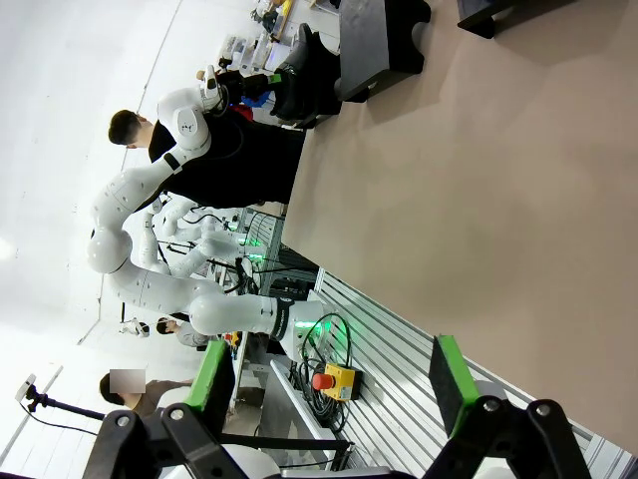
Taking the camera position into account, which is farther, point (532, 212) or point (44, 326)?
point (44, 326)

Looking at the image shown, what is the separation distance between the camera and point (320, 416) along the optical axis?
2.910 feet

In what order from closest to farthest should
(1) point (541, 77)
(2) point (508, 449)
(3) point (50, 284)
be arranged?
(2) point (508, 449)
(1) point (541, 77)
(3) point (50, 284)

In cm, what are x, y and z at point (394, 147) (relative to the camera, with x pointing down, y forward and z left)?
(-17.0, 59.2, -12.7)

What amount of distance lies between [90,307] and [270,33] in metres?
4.298

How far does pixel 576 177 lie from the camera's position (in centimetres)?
25.3

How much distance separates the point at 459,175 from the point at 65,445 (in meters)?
3.375

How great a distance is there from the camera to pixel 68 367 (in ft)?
10.158

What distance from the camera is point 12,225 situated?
12.638 ft

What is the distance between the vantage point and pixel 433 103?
0.499 m

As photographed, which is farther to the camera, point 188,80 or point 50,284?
point 188,80

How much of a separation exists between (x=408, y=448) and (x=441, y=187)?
461 millimetres

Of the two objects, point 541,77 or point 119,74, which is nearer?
point 541,77

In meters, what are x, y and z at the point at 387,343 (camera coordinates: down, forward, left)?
(0.203, 0.735, -0.142)

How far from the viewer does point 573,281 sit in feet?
0.798

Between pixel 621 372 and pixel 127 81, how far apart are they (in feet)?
18.800

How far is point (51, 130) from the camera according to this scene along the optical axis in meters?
4.003

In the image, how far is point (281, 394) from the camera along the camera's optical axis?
1116 millimetres

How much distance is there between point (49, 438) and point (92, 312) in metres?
2.419

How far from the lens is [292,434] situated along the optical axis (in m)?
0.962

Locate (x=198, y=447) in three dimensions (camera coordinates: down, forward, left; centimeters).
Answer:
(5.3, 8.1, 3.2)

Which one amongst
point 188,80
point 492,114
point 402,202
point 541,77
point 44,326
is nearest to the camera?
point 541,77

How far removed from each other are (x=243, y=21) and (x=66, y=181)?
3.600 meters
